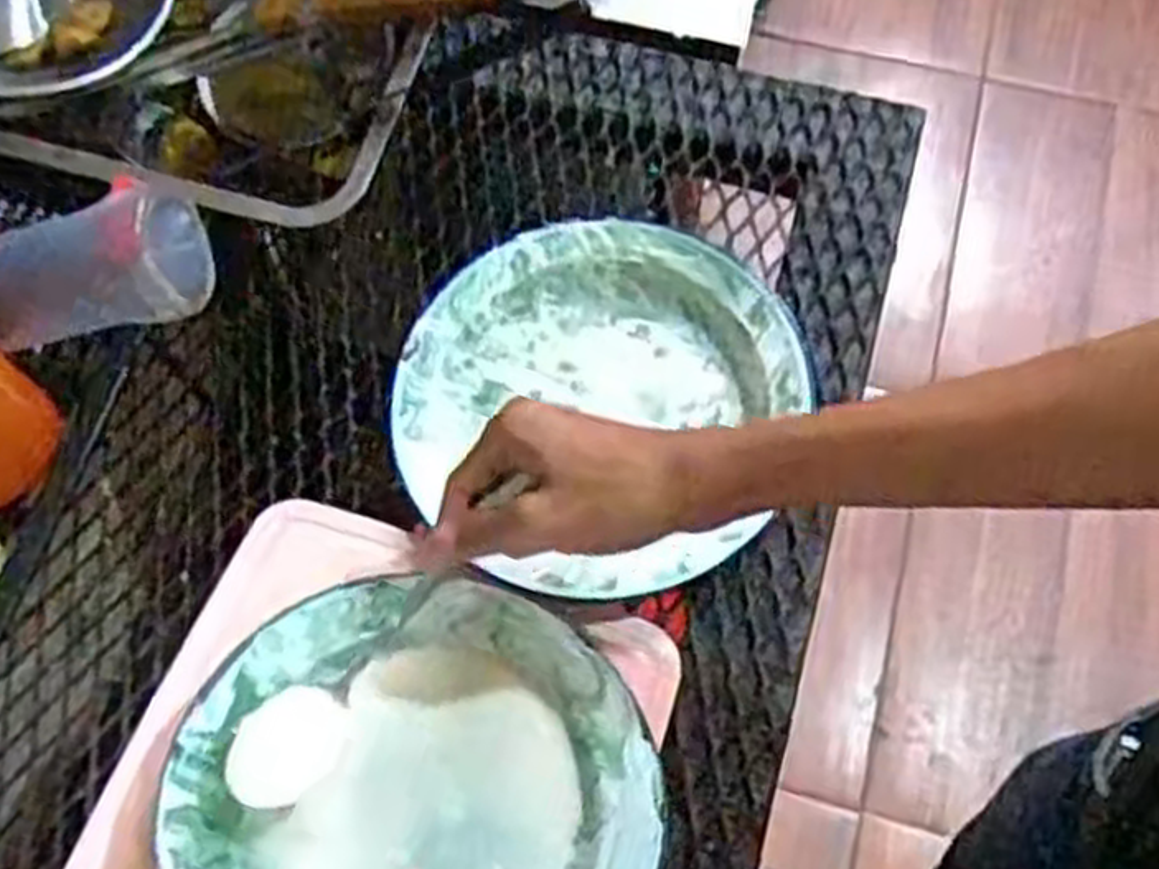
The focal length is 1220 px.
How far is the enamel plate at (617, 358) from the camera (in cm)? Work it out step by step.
Edges: (388, 408), (813, 408)
True span ≈ 22.4 cm
Span in the image = 813 - 388 = 425 px
Depth = focal length · true span / span in the image = 1220 · 22.4 / 425 = 64.3 cm
